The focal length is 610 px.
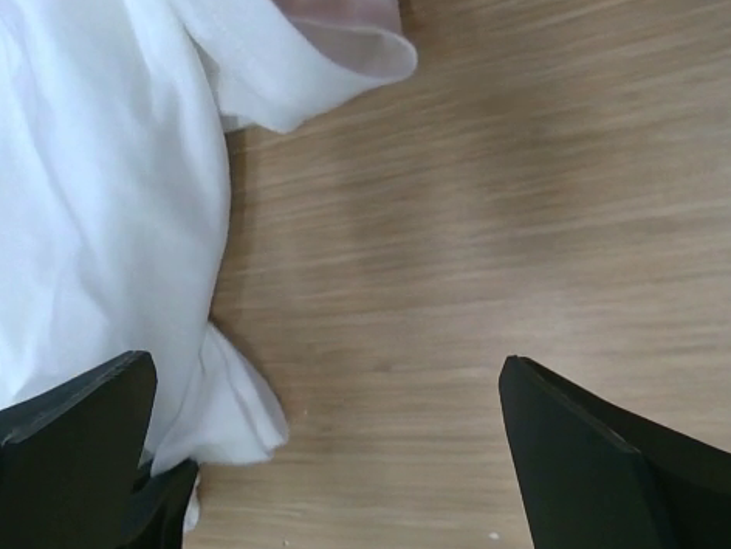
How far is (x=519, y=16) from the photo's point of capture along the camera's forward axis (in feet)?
0.70

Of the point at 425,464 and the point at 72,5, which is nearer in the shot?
the point at 72,5

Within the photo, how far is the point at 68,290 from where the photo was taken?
241 millimetres

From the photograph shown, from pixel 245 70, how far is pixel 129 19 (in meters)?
0.06

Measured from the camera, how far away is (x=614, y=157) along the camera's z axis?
0.21 metres

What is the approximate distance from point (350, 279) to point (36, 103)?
142 millimetres

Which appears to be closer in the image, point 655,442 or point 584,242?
point 655,442

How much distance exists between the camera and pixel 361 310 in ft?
0.87

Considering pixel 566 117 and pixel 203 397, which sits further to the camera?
pixel 203 397

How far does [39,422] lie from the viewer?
92 mm

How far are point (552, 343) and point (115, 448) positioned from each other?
0.17m

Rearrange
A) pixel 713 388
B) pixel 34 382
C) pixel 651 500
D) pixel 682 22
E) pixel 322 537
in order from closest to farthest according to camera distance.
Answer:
pixel 651 500, pixel 682 22, pixel 713 388, pixel 34 382, pixel 322 537

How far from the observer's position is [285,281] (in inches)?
10.77

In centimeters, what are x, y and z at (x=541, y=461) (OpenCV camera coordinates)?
(3.5, 3.7, 12.1)

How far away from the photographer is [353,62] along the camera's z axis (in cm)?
18.8

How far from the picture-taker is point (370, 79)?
0.632 feet

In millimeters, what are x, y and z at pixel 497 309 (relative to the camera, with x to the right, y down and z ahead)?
(52, 14, 243)

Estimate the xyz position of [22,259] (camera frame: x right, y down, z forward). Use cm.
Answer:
(-14.9, -0.6, 25.4)

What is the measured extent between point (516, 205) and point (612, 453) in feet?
0.49

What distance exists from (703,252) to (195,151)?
190 mm

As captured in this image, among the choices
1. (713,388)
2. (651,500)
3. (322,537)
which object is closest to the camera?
(651,500)

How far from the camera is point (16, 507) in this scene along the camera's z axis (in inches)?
3.27
